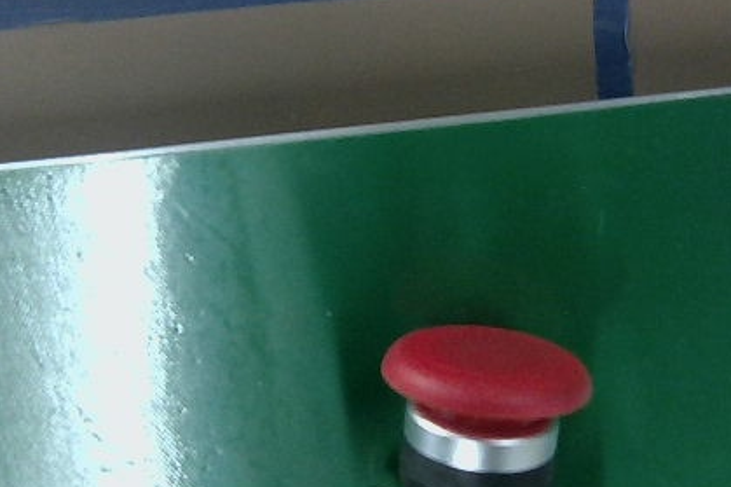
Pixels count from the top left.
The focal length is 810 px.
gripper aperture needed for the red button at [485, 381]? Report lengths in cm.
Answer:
Approximately 2.3 cm.
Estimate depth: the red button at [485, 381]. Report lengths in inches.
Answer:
Approximately 6.1 in.
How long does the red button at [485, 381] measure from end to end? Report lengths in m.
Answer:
Approximately 0.041 m.
